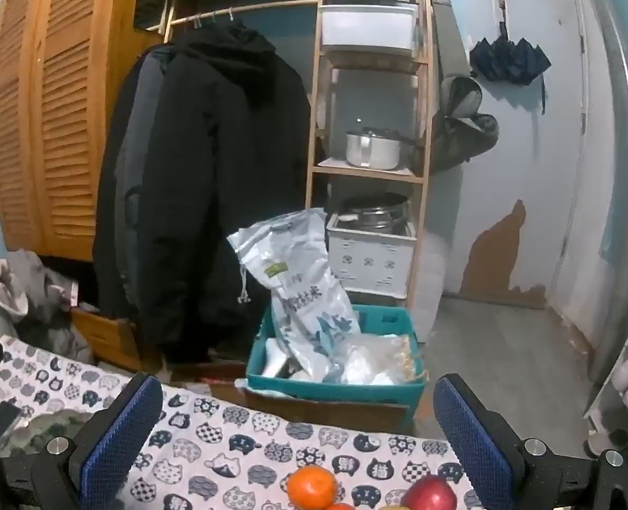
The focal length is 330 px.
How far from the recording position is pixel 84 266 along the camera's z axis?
1.000 meters

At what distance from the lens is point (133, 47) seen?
678 millimetres

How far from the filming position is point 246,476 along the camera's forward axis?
36.7 centimetres

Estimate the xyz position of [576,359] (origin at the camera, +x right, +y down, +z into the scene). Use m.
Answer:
(1.253, 0.451, 1.131)

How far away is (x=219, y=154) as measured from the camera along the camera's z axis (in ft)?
2.167

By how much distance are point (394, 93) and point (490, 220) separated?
882 mm

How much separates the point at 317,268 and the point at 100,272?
22.16 inches

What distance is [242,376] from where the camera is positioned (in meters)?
0.888

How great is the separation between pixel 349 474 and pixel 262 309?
450mm

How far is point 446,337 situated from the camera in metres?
1.317

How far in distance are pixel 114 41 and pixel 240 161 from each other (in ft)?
1.674

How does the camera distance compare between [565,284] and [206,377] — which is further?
[565,284]

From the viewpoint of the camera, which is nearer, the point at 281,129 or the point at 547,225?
the point at 281,129

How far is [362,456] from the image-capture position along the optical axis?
0.399 m

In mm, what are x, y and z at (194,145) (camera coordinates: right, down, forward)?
(-245, -234, 630)

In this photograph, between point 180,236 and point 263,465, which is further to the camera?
point 180,236

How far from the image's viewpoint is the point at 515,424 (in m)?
0.843

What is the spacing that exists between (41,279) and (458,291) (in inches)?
73.50

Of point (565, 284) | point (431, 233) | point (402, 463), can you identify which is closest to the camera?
point (402, 463)

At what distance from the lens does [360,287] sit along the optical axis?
84.1 centimetres

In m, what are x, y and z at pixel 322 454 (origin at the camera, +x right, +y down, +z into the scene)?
(0.015, 0.282, 0.406)

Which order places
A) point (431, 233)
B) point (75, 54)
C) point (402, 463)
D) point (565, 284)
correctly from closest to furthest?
point (402, 463), point (75, 54), point (431, 233), point (565, 284)

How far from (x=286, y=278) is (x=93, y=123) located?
0.658 m
